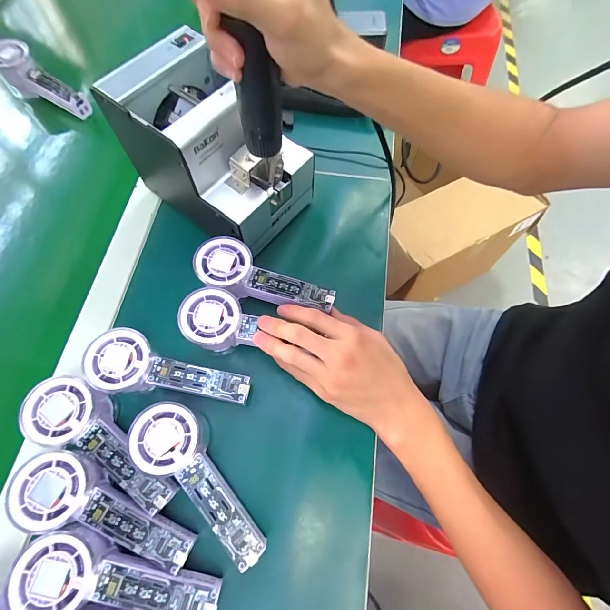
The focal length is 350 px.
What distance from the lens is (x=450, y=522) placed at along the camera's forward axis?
0.993 feet

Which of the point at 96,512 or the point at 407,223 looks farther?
the point at 407,223

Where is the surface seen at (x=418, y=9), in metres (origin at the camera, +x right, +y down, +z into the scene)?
(0.327, -0.850, 0.992)

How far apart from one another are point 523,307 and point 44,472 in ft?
2.00

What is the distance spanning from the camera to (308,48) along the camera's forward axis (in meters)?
0.21

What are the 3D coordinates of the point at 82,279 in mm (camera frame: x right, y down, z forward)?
(-533, -61, 828)

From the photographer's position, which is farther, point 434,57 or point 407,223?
point 434,57

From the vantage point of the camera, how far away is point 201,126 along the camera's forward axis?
1.017 ft

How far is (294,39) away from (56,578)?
400mm

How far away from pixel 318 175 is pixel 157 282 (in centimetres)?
25.8

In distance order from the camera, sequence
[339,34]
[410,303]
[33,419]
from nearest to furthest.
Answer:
[339,34] → [33,419] → [410,303]

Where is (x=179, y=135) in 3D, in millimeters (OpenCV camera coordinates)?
(-110, -148, 303)

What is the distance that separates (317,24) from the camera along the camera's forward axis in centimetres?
21.0

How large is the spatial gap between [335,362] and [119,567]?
23.2 centimetres

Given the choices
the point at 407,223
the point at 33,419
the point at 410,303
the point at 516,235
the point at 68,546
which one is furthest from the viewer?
the point at 516,235

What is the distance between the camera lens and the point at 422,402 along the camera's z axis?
0.32m

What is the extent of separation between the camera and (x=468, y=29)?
1.05m

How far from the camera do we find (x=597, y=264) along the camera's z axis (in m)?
1.30

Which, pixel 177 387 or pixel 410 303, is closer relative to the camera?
pixel 177 387

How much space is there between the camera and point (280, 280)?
0.37 meters

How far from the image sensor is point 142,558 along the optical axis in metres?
0.27

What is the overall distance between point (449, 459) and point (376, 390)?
0.09 m

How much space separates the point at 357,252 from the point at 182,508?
32.8 centimetres
